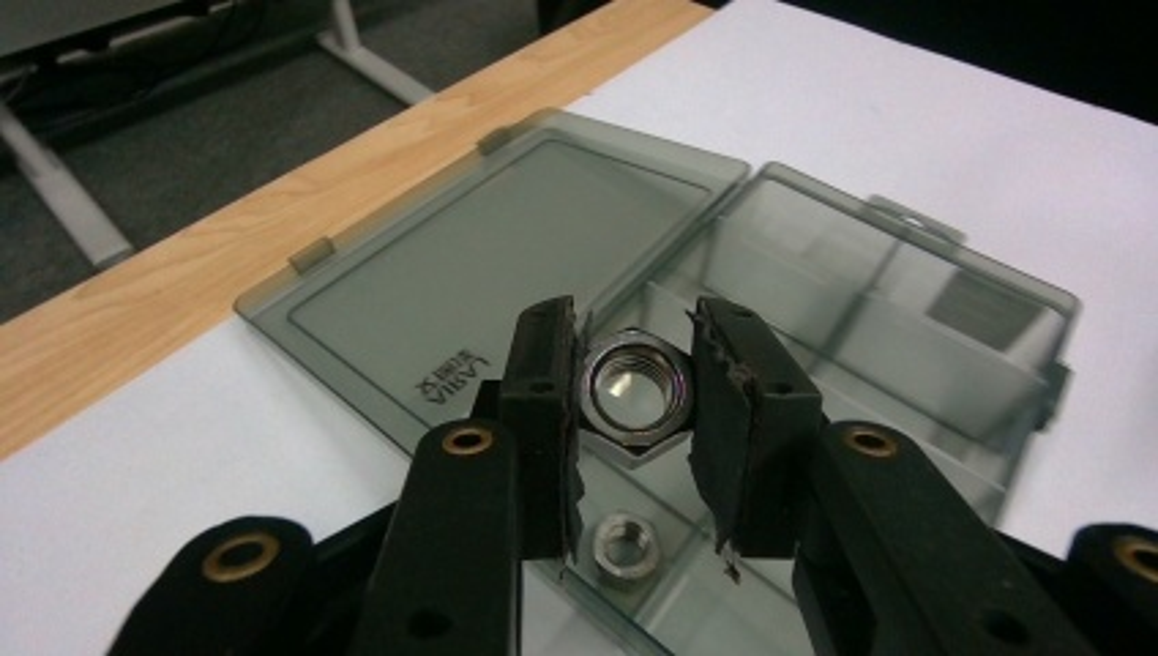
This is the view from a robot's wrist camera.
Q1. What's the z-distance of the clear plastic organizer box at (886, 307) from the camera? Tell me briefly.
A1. Measured from the camera, the clear plastic organizer box at (886, 307) is 0.211 metres away.

